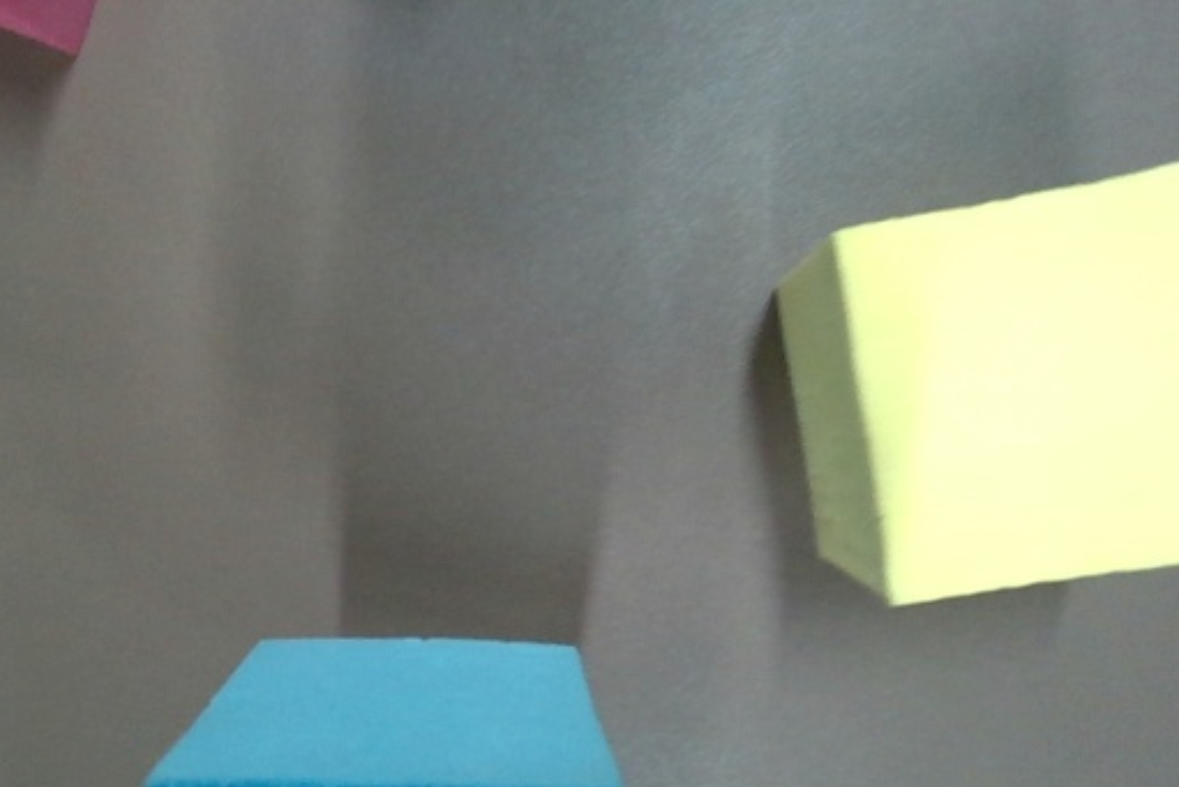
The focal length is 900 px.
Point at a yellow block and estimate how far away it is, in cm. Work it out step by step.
Pixel: (995, 354)
Edge pixels: (984, 207), (1037, 579)
Size in the image = √((1037 − 984)² + (579 − 207)²) = 376 px
Real size ≈ 6.2 cm
Distance = focal length × real size ÷ size in the image = 900 × 6.2 ÷ 376 = 14.8 cm
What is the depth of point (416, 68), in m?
0.215
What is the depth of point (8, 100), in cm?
23.4
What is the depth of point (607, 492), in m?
0.218
